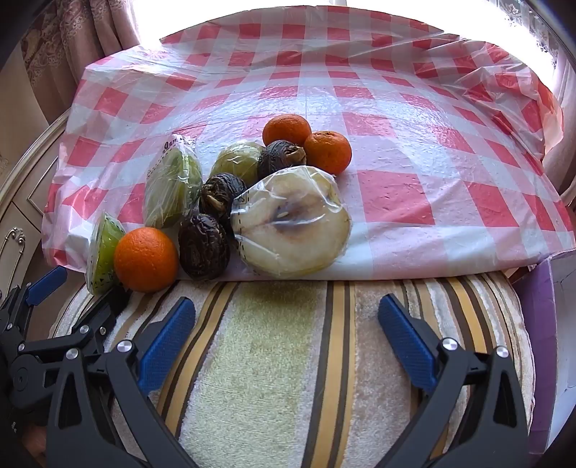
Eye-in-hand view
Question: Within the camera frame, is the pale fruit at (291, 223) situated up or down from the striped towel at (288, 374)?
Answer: up

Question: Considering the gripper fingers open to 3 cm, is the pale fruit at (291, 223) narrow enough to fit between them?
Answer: No.

